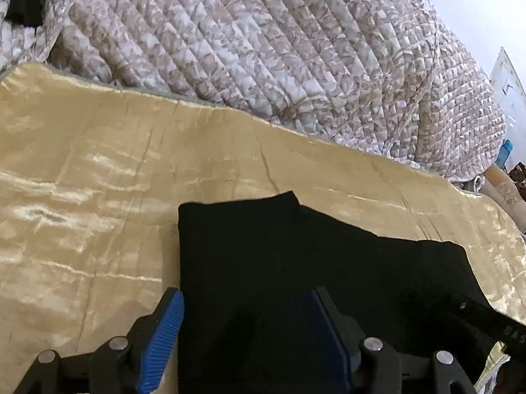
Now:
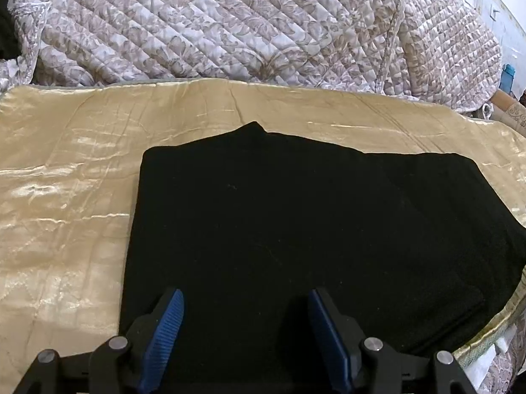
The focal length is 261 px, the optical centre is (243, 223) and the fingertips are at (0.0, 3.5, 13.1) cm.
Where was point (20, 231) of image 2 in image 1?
[30, 274]
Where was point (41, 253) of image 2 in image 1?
[60, 313]
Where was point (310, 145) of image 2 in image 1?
[336, 226]
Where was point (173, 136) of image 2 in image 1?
[200, 180]
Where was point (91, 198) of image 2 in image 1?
[114, 247]
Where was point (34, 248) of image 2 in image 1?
[51, 304]
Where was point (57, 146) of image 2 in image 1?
[70, 159]
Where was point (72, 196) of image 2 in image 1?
[88, 235]
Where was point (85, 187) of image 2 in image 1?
[103, 227]
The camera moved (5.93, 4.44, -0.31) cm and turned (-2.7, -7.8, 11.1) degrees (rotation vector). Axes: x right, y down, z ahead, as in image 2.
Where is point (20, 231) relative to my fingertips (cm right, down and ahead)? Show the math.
Match in image 1: (30, 274)
Lens distortion: too large to triangulate
Depth ~ 14.6 cm
Right of the camera ~ -17.2 cm
Down from the camera ~ 0.6 cm
Offset = (right, down, depth) - fingertips = (-17.2, 0.6, 14.6) - (0.0, 3.5, 13.1) = (-17.2, -2.9, 1.5) cm
Between the fingers? no
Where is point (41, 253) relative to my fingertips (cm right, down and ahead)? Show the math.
Match in image 1: (60, 313)
Lens distortion: too large to triangulate
Depth ~ 13.6 cm
Right of the camera ~ -13.7 cm
Down from the camera ~ 2.0 cm
Offset = (right, down, depth) - fingertips = (-13.7, 2.0, 13.6) - (0.0, 3.5, 13.1) = (-13.7, -1.5, 0.5) cm
Between the fingers? no
